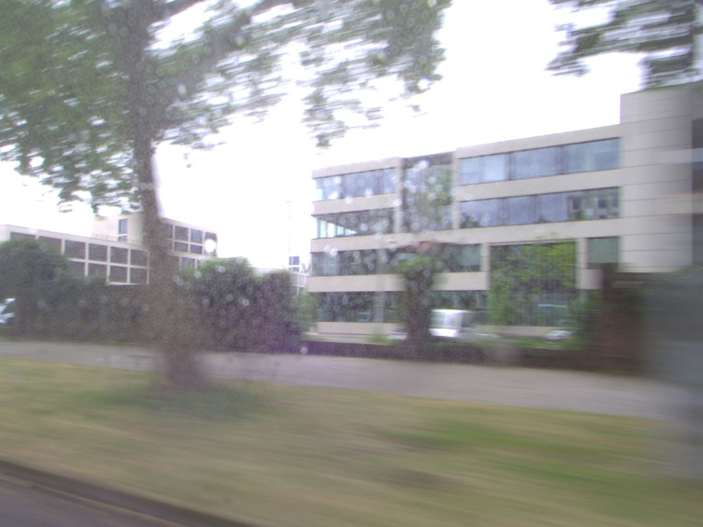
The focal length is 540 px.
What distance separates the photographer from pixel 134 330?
2010 centimetres

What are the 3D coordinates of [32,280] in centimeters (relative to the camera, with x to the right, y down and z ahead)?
(-1473, 70, 2332)

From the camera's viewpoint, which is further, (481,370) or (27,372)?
(481,370)

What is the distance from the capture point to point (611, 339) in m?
13.4

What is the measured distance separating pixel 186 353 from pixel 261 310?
33.6 ft

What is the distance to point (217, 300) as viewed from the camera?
1849 centimetres

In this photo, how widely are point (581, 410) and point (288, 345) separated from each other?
33.2 feet

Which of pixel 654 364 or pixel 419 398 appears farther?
pixel 654 364

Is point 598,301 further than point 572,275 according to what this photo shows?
No

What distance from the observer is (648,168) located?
4464 cm

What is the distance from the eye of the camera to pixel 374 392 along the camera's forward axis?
936 centimetres

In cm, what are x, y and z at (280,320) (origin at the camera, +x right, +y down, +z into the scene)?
(-230, 178, 1718)

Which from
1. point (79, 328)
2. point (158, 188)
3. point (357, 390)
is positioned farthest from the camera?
point (79, 328)

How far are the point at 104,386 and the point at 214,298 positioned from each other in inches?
373

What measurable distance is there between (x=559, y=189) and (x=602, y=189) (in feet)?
9.95

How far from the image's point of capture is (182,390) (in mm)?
7257

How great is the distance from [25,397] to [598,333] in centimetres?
1230

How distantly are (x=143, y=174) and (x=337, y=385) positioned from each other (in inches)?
204

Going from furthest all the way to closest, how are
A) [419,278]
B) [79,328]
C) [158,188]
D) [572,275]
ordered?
[572,275] > [79,328] > [419,278] > [158,188]

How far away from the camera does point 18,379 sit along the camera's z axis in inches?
384

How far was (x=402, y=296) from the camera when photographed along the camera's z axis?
15.6m

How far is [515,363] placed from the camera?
14.2 metres

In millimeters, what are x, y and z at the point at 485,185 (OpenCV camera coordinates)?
(11477, -6511, 49554)
